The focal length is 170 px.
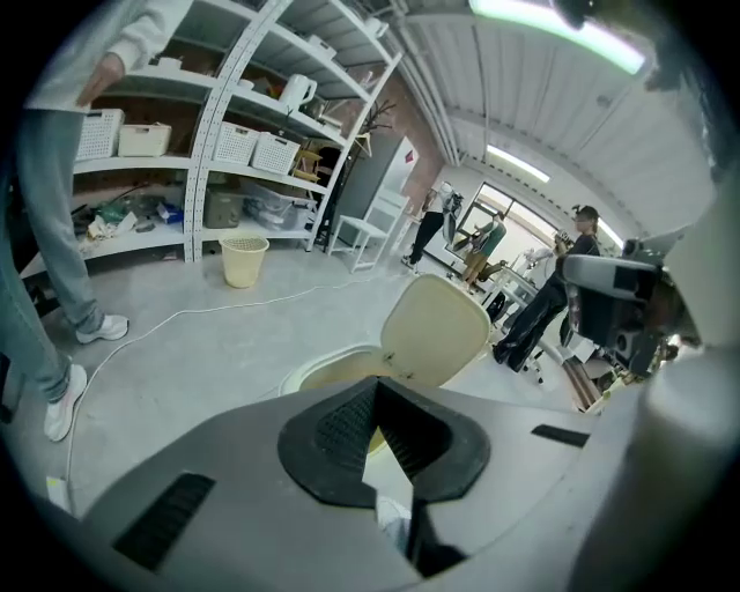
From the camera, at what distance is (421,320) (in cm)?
36.1

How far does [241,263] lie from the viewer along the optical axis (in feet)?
2.559

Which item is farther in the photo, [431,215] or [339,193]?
[431,215]

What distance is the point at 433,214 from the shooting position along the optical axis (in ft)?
8.602

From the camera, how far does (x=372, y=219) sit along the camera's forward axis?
2.261 metres

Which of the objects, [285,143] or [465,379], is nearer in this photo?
[285,143]

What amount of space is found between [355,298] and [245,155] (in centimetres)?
122.2

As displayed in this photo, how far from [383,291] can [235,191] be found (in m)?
1.455

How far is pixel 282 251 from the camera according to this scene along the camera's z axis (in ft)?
4.704

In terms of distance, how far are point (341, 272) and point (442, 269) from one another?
334.2 cm

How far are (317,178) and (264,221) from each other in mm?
570

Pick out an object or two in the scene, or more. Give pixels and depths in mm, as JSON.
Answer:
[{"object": "yellow basket", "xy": [243, 260], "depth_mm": 775}, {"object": "bin", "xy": [324, 369], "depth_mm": 342}]

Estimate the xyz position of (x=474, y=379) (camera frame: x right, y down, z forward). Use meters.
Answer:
(0.763, 0.647, 1.153)

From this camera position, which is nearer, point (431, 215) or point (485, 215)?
point (431, 215)

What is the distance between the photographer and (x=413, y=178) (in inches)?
133.34

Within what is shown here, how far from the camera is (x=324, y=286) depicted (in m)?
1.301

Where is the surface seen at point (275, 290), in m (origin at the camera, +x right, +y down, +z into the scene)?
(-0.619, -0.028, 1.012)

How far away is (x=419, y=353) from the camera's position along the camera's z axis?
370 mm
